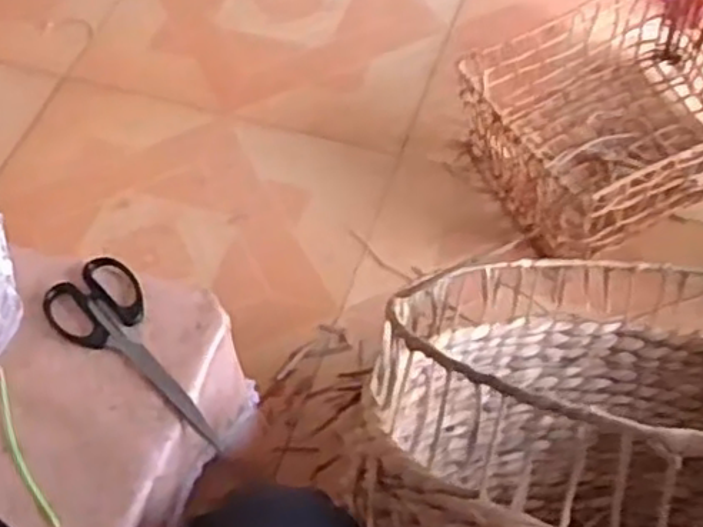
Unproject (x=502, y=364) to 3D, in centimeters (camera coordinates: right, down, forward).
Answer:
(15.9, 10.8, 92.9)

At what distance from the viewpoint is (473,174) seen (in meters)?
1.330

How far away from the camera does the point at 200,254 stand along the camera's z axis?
1.257 meters

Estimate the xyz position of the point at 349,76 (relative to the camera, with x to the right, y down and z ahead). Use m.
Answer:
(-0.005, -0.309, 1.456)

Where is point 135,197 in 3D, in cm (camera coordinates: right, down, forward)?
(-32.2, -9.7, 128.1)

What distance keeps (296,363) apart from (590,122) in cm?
60.1

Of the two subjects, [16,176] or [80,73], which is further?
[80,73]

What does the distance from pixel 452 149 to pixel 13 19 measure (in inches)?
32.14

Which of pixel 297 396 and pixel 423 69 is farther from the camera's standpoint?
pixel 423 69

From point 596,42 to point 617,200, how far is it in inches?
11.71

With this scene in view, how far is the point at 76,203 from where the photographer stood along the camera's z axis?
1.252m

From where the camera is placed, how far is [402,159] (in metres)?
1.341

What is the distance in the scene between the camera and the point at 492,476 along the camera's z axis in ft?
3.206

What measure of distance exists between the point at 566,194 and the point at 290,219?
1.310 ft

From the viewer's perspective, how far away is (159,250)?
1251mm

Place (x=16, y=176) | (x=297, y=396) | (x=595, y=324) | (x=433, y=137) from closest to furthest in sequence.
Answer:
(x=595, y=324) → (x=297, y=396) → (x=16, y=176) → (x=433, y=137)

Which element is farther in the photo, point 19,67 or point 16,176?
point 19,67

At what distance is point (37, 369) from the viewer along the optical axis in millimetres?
662

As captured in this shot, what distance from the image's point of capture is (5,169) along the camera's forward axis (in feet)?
4.149

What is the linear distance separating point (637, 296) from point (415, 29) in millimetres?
766

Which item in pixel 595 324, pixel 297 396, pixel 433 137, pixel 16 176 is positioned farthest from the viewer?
pixel 433 137

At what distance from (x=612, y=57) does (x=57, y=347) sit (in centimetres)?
102.8

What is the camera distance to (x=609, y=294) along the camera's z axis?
92.5 centimetres
